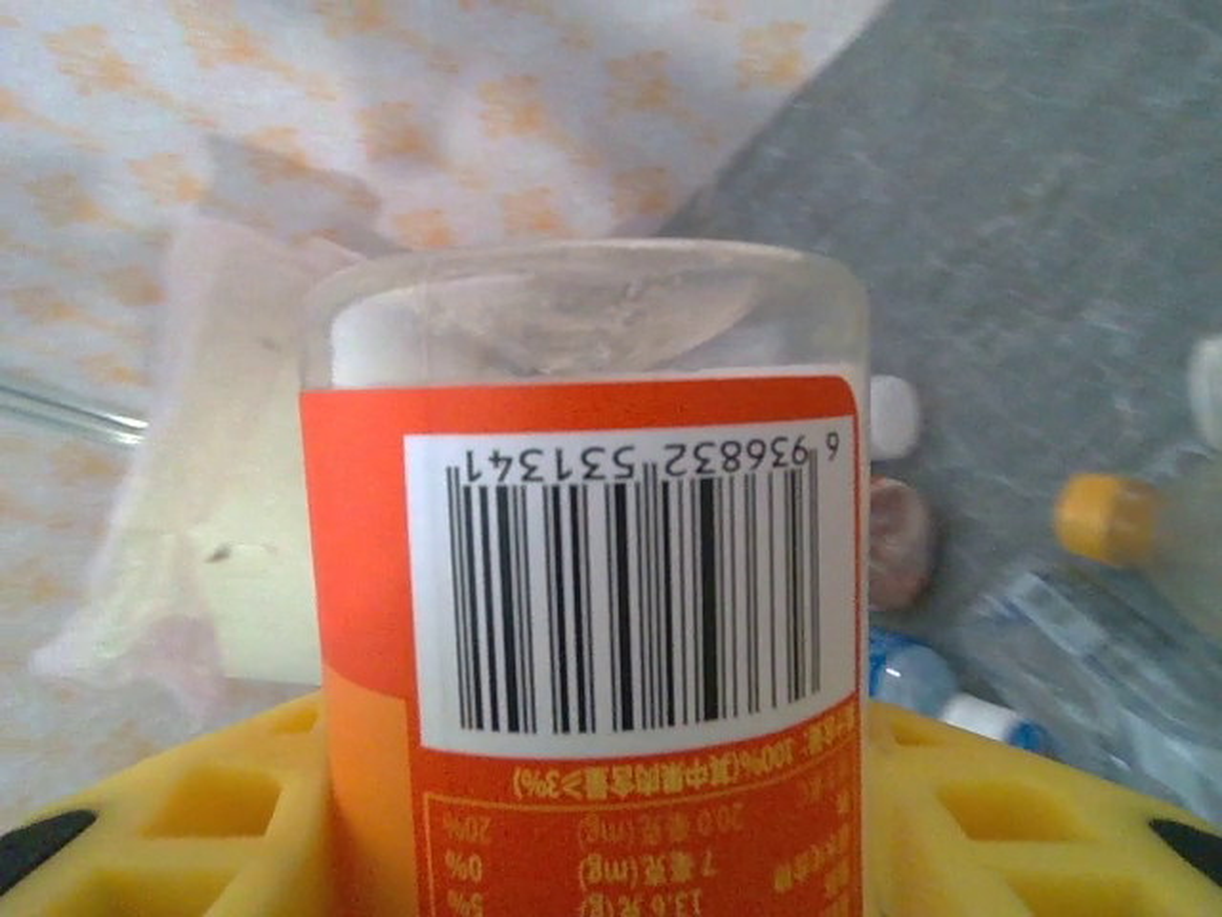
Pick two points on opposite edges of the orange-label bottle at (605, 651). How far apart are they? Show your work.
Real size: about 4.5 cm
Edge pixels: (324, 662), (857, 643)
Apparent size = sqrt((857 - 324)^2 + (662 - 643)^2) = 533 px
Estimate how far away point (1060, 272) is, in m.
0.335
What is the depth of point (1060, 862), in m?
0.058
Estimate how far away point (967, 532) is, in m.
0.332
